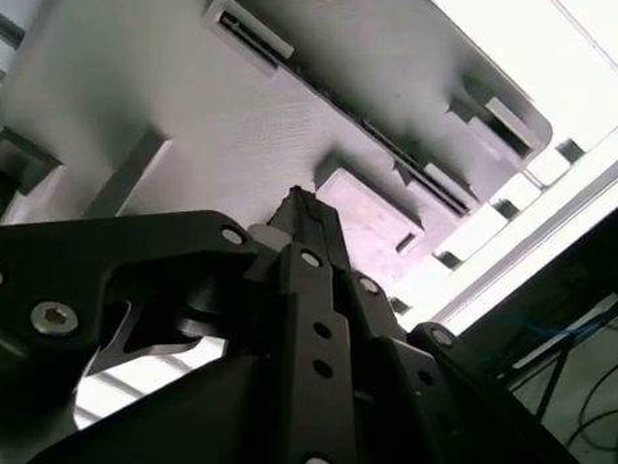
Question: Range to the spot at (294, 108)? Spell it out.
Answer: twenty-four centimetres

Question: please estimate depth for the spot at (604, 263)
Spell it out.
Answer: one hundred fourteen centimetres

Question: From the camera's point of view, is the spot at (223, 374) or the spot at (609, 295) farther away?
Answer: the spot at (609, 295)

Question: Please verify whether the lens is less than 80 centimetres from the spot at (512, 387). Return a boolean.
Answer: false

